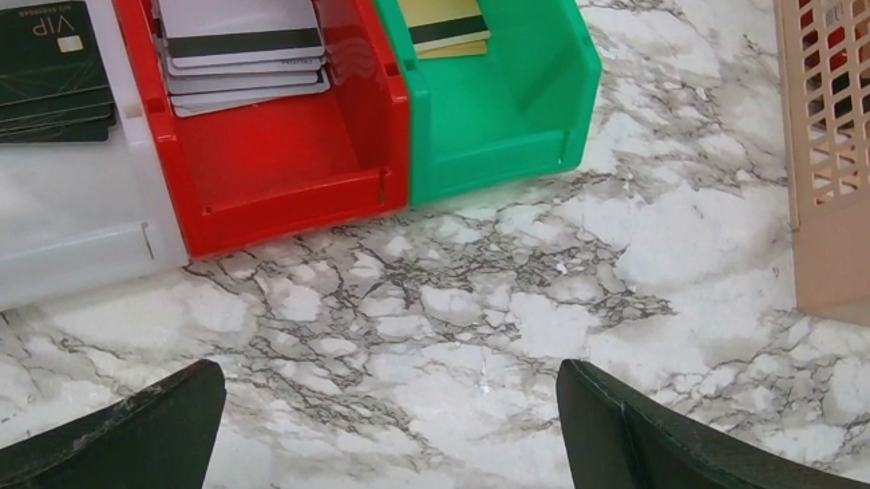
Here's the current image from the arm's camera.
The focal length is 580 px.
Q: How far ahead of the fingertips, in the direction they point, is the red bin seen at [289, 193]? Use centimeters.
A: 15.0
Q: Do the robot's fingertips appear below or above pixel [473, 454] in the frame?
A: above
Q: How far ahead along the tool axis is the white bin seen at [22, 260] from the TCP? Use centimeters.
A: 9.8
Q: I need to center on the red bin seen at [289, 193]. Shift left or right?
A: left
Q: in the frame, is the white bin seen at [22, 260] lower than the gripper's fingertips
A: no
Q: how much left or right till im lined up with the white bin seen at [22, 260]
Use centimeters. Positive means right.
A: -17.0
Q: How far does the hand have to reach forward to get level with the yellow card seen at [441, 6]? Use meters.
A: 0.325
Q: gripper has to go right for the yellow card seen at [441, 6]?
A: yes
